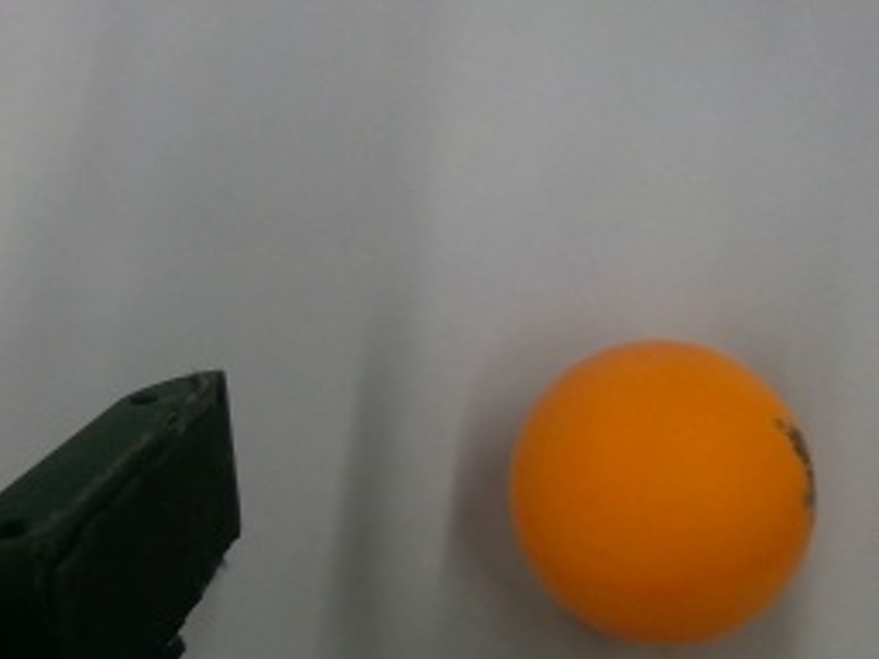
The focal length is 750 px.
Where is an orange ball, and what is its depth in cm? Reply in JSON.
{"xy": [660, 461], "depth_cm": 8.8}
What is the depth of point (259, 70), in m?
0.137
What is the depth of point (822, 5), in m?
0.133
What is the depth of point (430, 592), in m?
0.124
